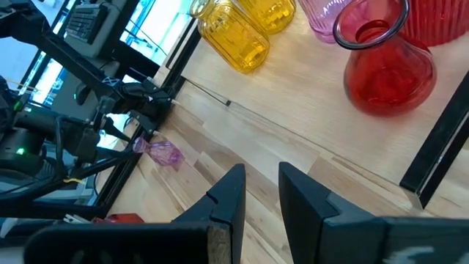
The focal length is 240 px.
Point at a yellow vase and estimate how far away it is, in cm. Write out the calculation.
Location: (233, 34)
Edges: (212, 47), (245, 15)
Size in the image = √((245 - 212)² + (47 - 15)²) = 46 px
Actual size ≈ 5.6 cm
Distance = focal length · actual size / size in the image = 240 · 5.6 / 46 = 29.2 cm
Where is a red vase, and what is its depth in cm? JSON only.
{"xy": [390, 76], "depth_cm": 17.0}
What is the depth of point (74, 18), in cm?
109.7
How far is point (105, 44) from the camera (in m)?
0.897
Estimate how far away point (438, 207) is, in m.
0.286
